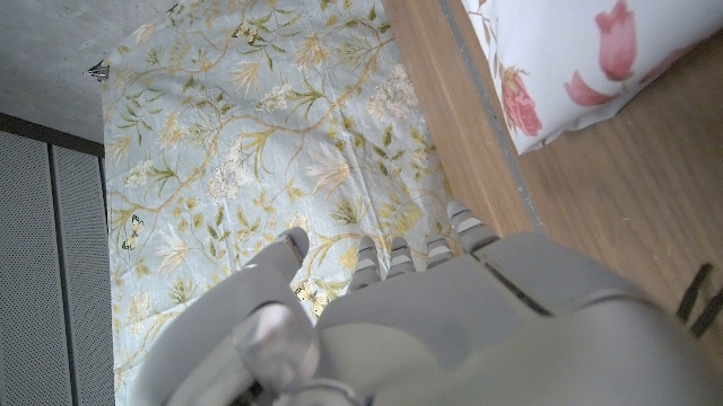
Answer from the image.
* **distance from camera to point [653, 111]:** 118 millimeters
* **point [619, 67]/point [69, 143] farther from lens:** point [69, 143]
* **point [458, 62] camera range:** 299 millimeters
